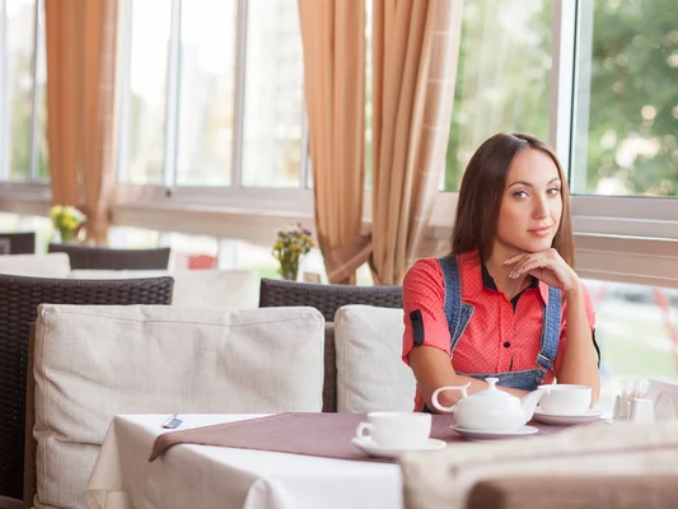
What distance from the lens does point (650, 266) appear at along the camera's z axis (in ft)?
12.0

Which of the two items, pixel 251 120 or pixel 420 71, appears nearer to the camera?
pixel 420 71

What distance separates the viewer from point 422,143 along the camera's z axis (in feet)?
14.4

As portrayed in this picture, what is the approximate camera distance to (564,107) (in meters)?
4.26

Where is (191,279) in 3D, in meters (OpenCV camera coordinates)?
(-0.49, 0.08, 3.94)

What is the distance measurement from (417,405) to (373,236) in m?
2.02

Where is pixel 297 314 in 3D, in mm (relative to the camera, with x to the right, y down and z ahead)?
(-103, 149, 2943)

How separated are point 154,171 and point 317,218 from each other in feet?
9.75

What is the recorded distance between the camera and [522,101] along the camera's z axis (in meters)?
4.49

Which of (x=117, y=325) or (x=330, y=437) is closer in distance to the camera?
(x=330, y=437)

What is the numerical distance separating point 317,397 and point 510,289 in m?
0.59

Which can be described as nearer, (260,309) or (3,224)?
(260,309)

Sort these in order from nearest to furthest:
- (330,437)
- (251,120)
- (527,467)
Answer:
(527,467) → (330,437) → (251,120)

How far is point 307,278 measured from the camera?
4908mm

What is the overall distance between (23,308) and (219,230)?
337 cm

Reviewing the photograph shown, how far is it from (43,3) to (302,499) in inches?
295

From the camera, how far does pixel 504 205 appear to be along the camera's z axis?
266cm

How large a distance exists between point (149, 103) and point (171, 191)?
711 millimetres

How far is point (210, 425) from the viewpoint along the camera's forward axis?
2.18 metres

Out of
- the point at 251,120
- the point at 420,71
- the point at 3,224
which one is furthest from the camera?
the point at 3,224

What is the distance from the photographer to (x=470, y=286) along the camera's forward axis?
268 centimetres

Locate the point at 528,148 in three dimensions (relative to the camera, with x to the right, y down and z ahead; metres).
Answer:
(0.43, -0.24, 2.69)

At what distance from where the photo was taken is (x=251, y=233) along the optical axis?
6224 mm
